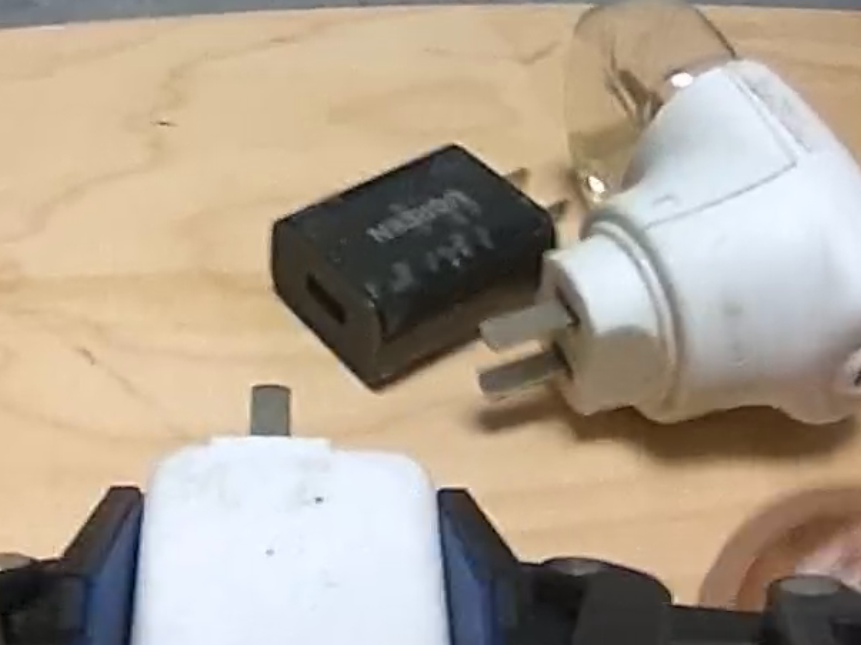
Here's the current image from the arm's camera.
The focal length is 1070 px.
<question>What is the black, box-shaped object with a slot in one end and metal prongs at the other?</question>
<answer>A USB wall charger</answer>
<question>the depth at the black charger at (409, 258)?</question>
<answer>19.5 cm</answer>
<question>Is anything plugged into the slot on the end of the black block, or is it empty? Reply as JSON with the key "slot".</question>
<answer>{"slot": "empty"}</answer>
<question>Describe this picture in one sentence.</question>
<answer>A gripper holds a white plug-in device above a light wooden surface, where a black charger and a white plug-in device with a clear, bulb-like part are lying.</answer>
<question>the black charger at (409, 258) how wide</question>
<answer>5.1 cm</answer>
